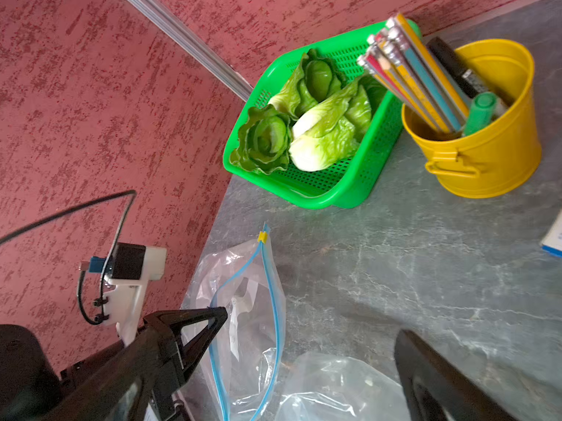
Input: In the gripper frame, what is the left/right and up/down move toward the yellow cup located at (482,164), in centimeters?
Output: Right 18.9 cm / up 2.1 cm
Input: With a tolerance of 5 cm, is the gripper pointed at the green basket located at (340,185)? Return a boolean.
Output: False
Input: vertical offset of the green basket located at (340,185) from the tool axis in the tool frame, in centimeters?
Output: Down 2.1 cm
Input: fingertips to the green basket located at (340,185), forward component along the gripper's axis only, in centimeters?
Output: About 21.1 cm
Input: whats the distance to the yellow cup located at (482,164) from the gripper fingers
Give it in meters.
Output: About 0.244 m
